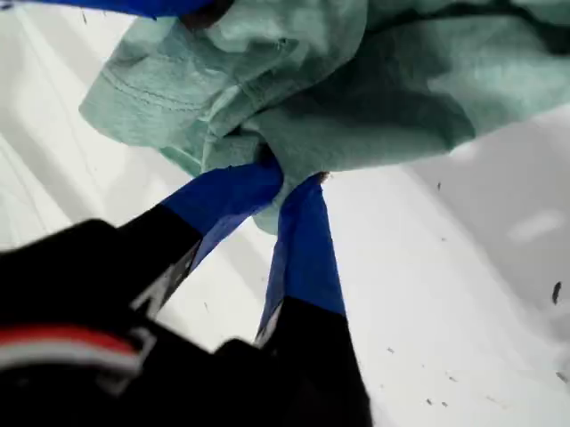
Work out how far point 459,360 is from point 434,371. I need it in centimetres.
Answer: 1.9 centimetres
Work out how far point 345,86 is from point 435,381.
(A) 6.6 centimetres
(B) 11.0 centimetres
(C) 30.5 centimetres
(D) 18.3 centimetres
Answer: D
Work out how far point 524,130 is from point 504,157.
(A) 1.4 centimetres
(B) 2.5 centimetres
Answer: A
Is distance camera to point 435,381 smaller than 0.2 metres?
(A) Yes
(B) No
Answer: B
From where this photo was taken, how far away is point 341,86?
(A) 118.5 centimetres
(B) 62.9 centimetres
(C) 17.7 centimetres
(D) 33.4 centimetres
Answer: C
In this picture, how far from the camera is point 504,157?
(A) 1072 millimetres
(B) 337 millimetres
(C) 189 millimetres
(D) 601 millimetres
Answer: C
